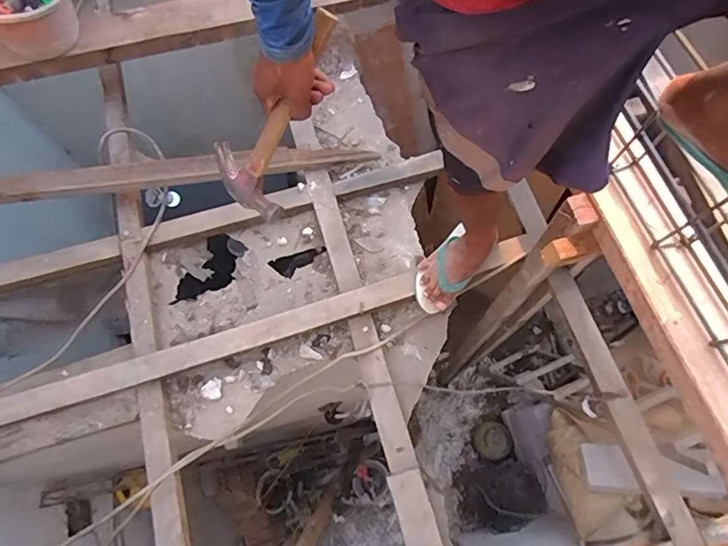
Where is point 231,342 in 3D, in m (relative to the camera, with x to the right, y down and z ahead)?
(-0.298, 0.151, 1.173)

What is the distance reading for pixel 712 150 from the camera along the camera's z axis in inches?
23.50

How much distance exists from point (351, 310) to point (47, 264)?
0.763 m

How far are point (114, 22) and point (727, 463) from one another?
1584 mm

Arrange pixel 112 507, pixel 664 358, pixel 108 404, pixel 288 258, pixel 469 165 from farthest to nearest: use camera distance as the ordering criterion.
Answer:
1. pixel 112 507
2. pixel 288 258
3. pixel 108 404
4. pixel 664 358
5. pixel 469 165

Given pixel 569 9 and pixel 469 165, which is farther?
pixel 469 165

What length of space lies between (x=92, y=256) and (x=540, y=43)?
1.198 metres

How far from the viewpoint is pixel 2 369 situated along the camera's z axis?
4.825 feet

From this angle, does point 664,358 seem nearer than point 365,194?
Yes

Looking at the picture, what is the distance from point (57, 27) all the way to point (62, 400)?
0.861m

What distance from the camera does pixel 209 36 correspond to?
1286 millimetres

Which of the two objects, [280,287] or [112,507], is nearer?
[280,287]

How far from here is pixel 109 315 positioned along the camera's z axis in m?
1.424

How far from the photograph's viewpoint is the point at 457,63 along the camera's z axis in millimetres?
559

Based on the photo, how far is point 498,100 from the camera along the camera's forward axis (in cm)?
59.4

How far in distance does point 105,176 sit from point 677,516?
1452mm

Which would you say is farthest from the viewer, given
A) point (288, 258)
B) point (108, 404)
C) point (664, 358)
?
point (288, 258)

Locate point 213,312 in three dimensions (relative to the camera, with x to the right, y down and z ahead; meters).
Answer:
(-0.372, 0.093, 1.282)

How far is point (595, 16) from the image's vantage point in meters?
0.465

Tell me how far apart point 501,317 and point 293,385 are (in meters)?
0.821

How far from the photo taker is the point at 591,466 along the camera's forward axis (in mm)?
2453

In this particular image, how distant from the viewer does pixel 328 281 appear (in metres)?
1.303

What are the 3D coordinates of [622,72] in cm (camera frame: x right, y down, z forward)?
(27.3, -21.2, 51.5)
